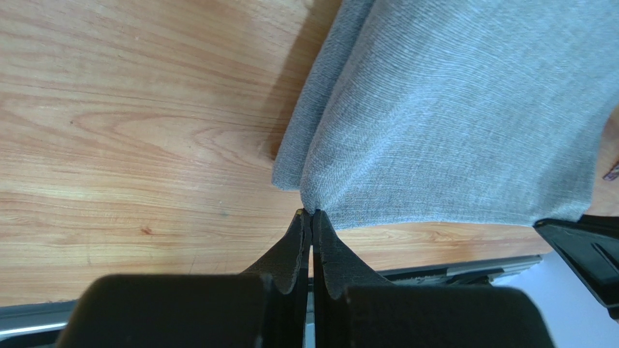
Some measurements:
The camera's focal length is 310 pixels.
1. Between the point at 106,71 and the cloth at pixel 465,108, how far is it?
about 0.18 m
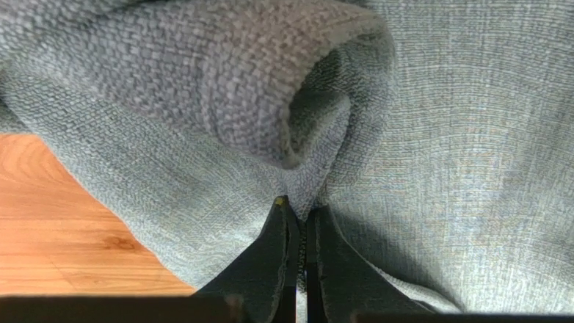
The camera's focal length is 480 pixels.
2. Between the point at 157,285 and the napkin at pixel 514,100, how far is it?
about 0.18 m
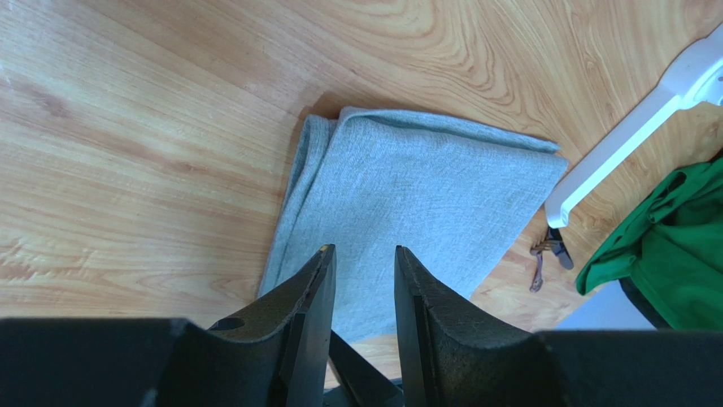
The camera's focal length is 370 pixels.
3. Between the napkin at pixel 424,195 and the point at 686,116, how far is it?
about 0.37 m
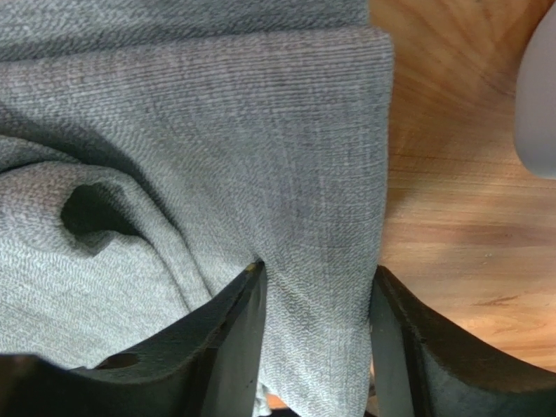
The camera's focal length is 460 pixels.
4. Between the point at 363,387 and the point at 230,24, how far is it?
about 0.13 m
